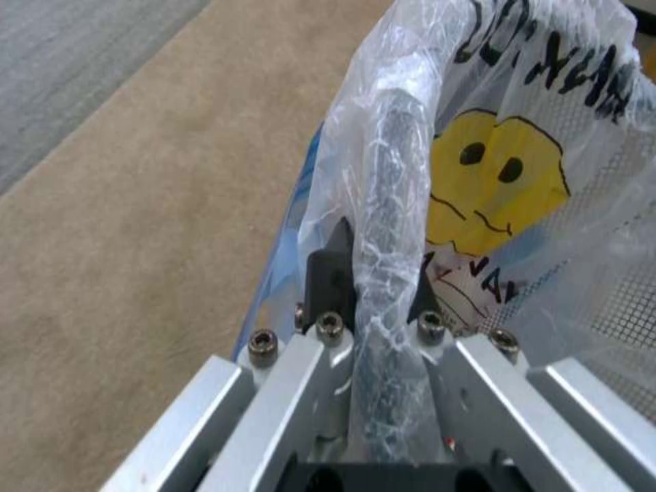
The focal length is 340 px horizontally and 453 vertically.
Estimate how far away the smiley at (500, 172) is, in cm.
19.4
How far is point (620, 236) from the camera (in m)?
0.176
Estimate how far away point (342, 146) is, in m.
0.132
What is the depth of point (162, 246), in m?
0.496
